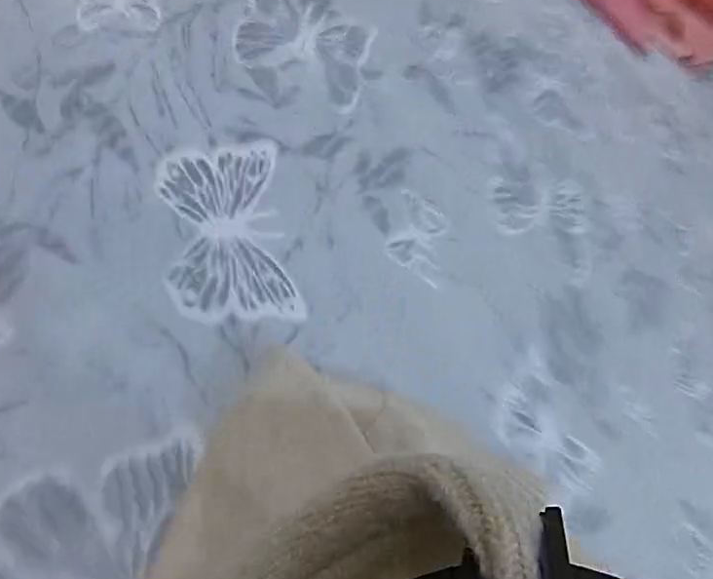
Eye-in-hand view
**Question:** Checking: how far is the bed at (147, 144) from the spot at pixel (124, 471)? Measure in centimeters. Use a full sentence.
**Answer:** As the crow flies, the bed at (147, 144) to the spot at pixel (124, 471) is 17.1 centimeters.

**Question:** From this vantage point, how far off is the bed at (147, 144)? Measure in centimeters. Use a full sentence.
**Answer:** In camera coordinates, the bed at (147, 144) has a depth of 31.6 centimeters.

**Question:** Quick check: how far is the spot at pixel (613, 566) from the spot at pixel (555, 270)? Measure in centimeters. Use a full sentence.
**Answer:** The distance of the spot at pixel (613, 566) from the spot at pixel (555, 270) is about 25.2 centimeters.

